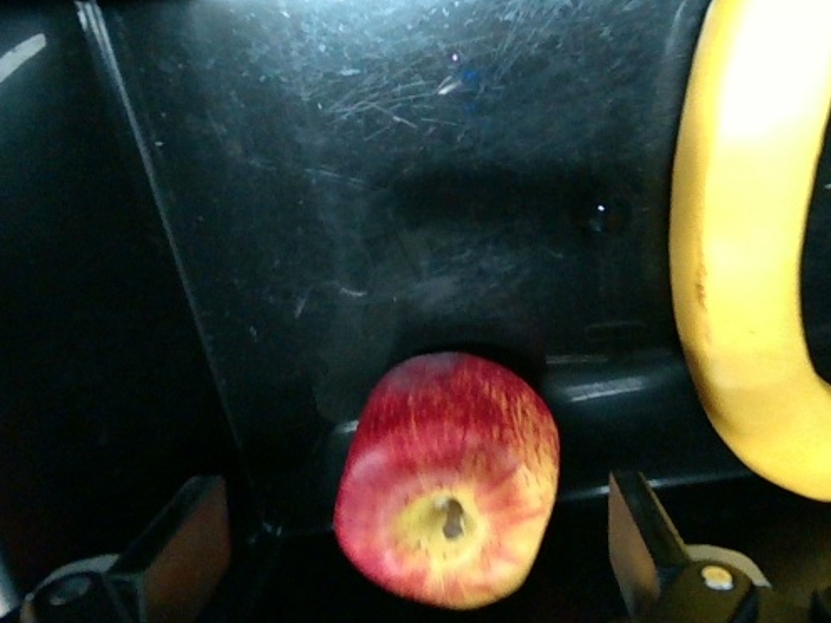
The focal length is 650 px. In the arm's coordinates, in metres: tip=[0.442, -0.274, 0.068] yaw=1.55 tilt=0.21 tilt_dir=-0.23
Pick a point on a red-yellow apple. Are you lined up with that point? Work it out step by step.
Red-yellow apple: pixel (449, 501)
Going straight down, the gripper lands at: (427, 451)
Gap right in the image ≈ 0.006 m
Gap up in the image ≈ -0.016 m
Image right, in the arm's axes = (cos(yaw), sin(yaw)) = (cos(1.55), sin(1.55)) = (0.021, 1.000)
Image up, in the arm's axes = (-sin(yaw), cos(yaw)) = (-1.000, 0.021)
Move = gap right × image right + gap up × image up = 0.006 × (0.021, 1.000) + (-0.016) × (-1.000, 0.021) = (0.016, 0.006) m
Goal = tip + move = (0.442, -0.274) + (0.016, 0.006) = (0.458, -0.268) m
Distance to move = √(0.016² + 0.006²) = 0.017 m
Lined up (within 0.02 m)? 0.017 < 0.02, so yes
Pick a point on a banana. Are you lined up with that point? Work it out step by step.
Banana: pixel (756, 201)
Going straight down, the gripper lands at: (427, 451)
Gap right in the image ≈ 0.093 m
Gap up in the image ≈ 0.063 m
Image right, in the arm's axes = (cos(yaw), sin(yaw)) = (cos(1.55), sin(1.55)) = (0.021, 1.000)
Image up, in the arm's axes = (-sin(yaw), cos(yaw)) = (-1.000, 0.021)
Move = gap right × image right + gap up × image up = 0.093 × (0.021, 1.000) + 0.063 × (-1.000, 0.021) = (-0.061, 0.094) m
Goal = tip + move = (0.442, -0.274) + (-0.061, 0.094) = (0.381, -0.180) m
Distance to move = √((-0.061)² + 0.094²) = 0.112 m
Lined up (within 0.02 m)? 0.112 ≥ 0.02, so no
